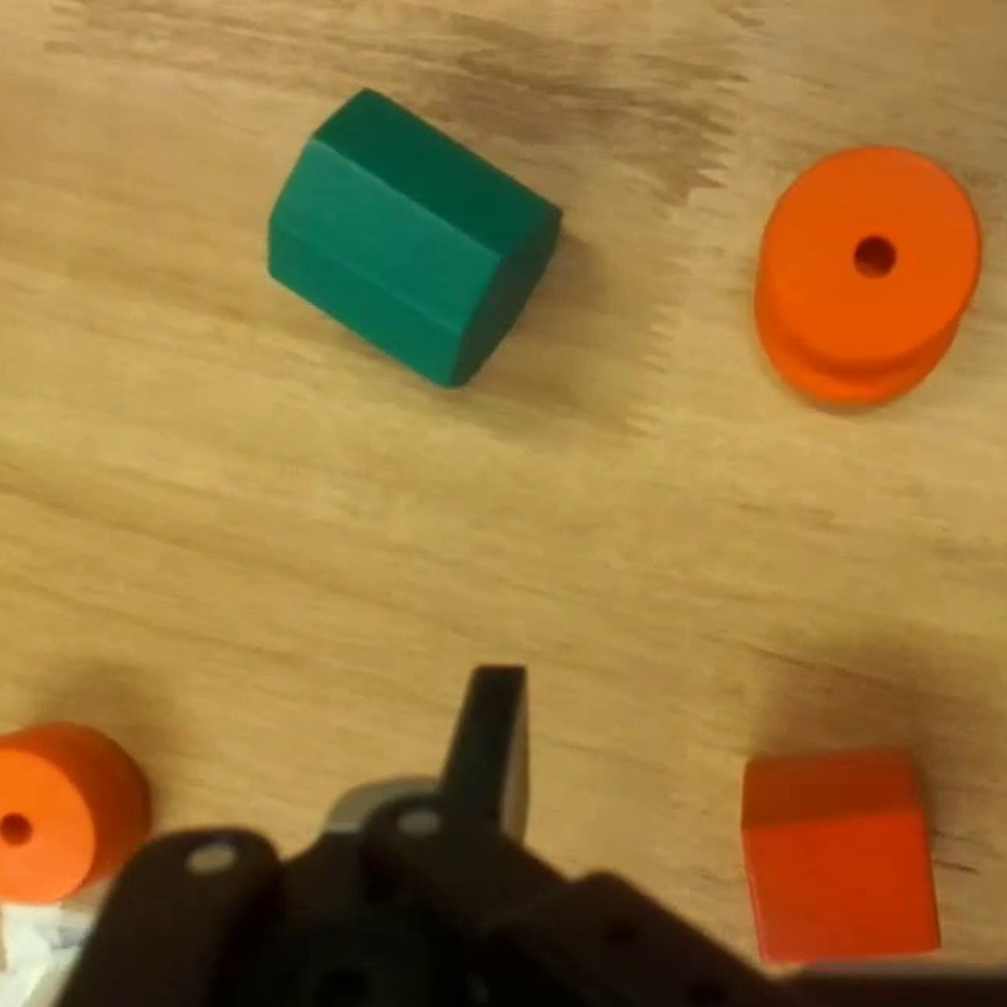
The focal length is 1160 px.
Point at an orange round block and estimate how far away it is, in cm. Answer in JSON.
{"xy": [48, 792], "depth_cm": 24.0}
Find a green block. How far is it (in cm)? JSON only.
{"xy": [413, 234], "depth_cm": 19.0}
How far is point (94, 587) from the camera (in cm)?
25.2
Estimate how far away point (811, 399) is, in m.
0.22
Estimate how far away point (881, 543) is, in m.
0.23
